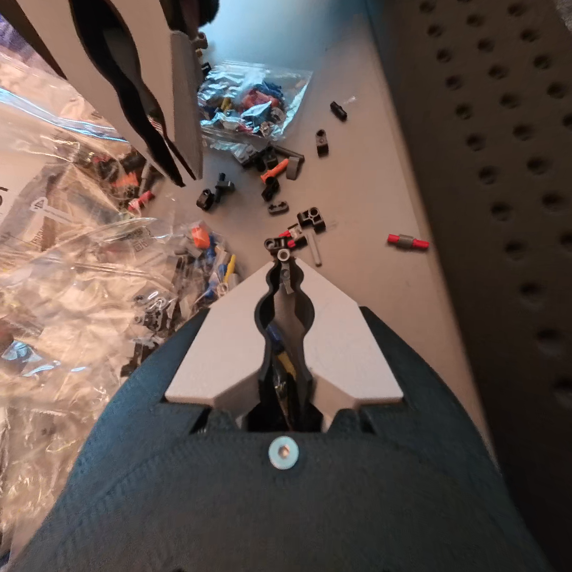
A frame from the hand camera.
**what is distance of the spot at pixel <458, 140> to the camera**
13.8 centimeters.

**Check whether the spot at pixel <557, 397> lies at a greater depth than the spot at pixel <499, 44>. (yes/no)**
No.

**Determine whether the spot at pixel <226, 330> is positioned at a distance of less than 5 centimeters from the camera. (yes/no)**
No.

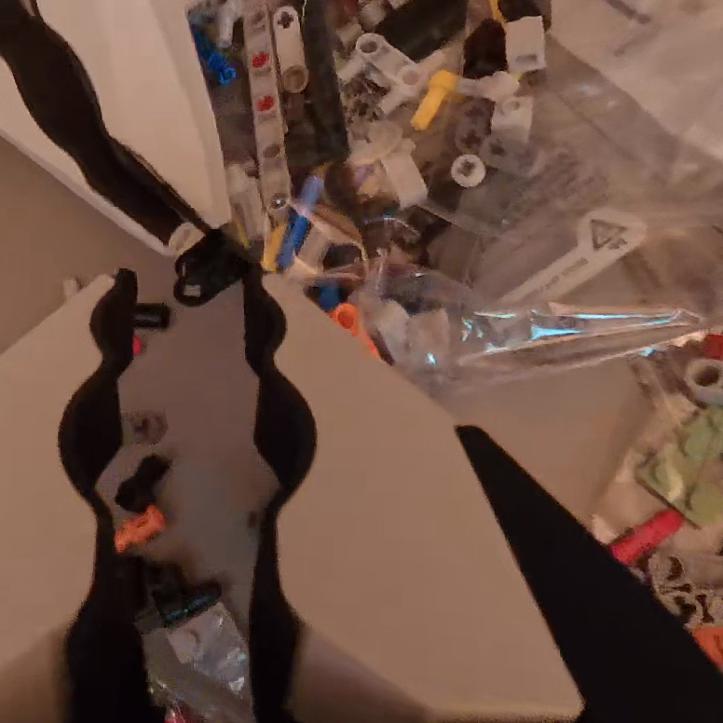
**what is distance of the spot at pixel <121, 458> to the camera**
19.8 centimeters.

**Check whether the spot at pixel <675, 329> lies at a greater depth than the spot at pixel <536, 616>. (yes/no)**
Yes.

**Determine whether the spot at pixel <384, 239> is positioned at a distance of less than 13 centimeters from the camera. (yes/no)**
No.

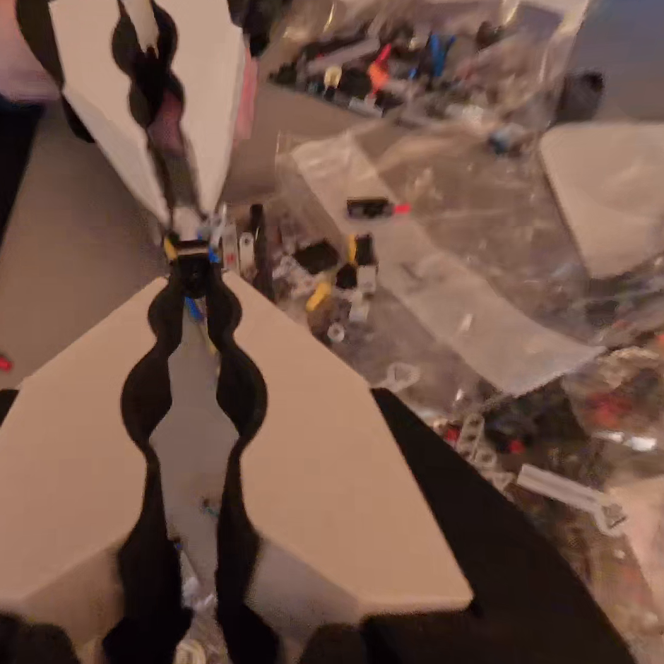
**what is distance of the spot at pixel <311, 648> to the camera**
6.0 centimeters.

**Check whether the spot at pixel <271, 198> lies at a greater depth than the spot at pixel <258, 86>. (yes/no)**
No.

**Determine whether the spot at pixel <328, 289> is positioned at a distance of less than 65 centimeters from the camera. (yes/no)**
Yes.

